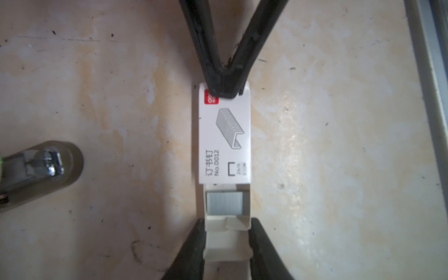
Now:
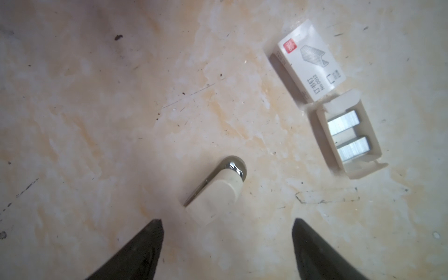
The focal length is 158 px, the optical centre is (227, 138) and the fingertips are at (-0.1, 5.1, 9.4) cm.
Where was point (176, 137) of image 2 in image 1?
[11, 81]
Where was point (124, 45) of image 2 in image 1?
out of view
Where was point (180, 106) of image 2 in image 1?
[41, 45]
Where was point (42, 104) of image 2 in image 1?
out of view
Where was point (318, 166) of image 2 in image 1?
[180, 211]
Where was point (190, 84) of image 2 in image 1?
[69, 27]
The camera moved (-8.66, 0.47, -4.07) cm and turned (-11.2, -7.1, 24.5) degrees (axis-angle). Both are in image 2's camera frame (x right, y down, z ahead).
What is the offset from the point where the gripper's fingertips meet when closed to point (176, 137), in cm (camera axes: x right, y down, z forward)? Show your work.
In image 1: (11, 81)
Lens distortion: small
Without the rotation = (11, 81) rotated by (11.2, 7.1, -24.5) degrees = (45, 139)
Parallax in x = 45 - 176 = -131 px
Pixels from centre = 45 - 227 = -182 px
Depth = (focal length * move right - pixels from centre * move ahead) / parallax = (158 * (-8.66) - (-182) * (-4.07)) / (-131) = (-1368.28 - 740.74) / (-131) = -2109.02 / (-131) = 16.1 cm
Right of the camera = (x - centre x) * depth / focal length = (176 - 227) * 16.1 / 158 = -5.2 cm
Down from the camera = (y - centre y) * depth / focal length = (137 - 138) * 16.1 / 158 = -0.1 cm
Offset = (right, down, depth) - fingertips = (-5.2, -0.1, 16.1) - (-0.1, 5.1, 9.4) = (-5.1, -5.2, 6.7) cm
Between the fingers? no
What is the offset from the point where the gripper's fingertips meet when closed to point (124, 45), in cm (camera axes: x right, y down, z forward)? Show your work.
In image 1: out of view, so can't triangulate
Estimated depth: about 15.8 cm
Right of the camera: about -10.3 cm
Down from the camera: about -8.7 cm
Offset = (right, down, depth) - fingertips = (-10.3, -8.7, 15.8) - (-0.1, 5.1, 9.4) = (-10.2, -13.8, 6.4) cm
Between the fingers? no
